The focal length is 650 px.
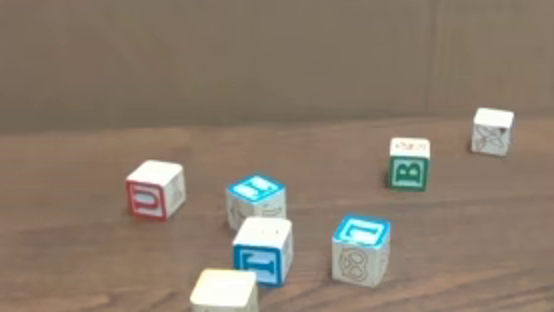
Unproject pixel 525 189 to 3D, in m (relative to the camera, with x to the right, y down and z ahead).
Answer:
(0.193, 0.025, 0.487)

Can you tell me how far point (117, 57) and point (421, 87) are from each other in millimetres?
285

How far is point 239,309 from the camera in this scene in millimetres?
335

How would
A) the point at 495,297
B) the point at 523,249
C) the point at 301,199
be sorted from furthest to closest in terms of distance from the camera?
the point at 301,199 > the point at 523,249 > the point at 495,297

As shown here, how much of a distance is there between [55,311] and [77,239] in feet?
0.254

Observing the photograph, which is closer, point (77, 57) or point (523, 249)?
point (523, 249)

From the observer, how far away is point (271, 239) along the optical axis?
1.262 ft

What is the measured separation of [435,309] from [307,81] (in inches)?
12.18

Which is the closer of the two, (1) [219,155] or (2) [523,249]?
(2) [523,249]

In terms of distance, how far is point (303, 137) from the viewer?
591 mm

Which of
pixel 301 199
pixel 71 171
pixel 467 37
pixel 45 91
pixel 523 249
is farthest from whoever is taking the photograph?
pixel 45 91

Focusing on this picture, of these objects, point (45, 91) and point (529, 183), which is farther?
point (45, 91)

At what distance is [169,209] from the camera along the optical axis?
46.9 cm

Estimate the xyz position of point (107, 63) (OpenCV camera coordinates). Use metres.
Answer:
(-0.155, -0.085, 0.625)

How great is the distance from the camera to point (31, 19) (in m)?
0.612

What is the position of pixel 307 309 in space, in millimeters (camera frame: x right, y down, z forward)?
(18, 89, 373)

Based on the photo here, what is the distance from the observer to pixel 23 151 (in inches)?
23.18

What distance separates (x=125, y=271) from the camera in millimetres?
417

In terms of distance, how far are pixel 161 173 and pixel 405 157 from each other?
0.590ft

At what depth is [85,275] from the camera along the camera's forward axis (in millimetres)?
418

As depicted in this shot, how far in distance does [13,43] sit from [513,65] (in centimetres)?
46.3

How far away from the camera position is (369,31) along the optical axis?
60.0cm

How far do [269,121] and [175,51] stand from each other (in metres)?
0.109
